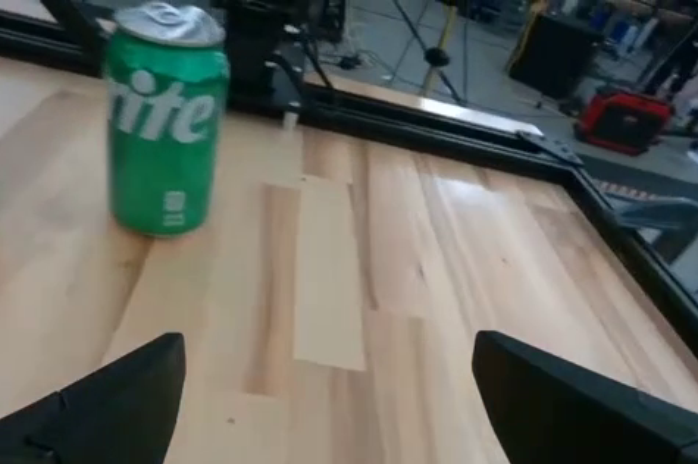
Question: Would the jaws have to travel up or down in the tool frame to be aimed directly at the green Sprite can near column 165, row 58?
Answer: up

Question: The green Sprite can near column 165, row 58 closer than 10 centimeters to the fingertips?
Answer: no

